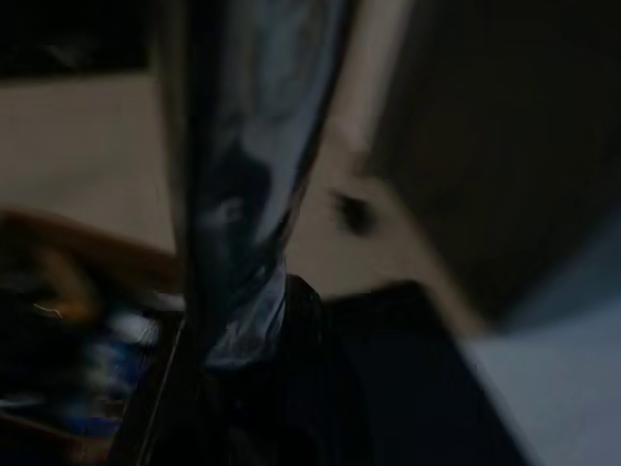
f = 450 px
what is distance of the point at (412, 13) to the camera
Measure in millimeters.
Around 872 mm.
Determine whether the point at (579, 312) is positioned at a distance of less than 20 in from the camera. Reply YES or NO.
NO
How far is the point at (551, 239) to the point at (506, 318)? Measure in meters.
Best guess: 0.177 m.
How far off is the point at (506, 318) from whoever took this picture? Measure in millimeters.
The depth is 849 mm.
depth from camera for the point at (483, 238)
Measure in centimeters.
Looks like 85.1 cm.
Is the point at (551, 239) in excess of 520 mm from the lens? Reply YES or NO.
YES
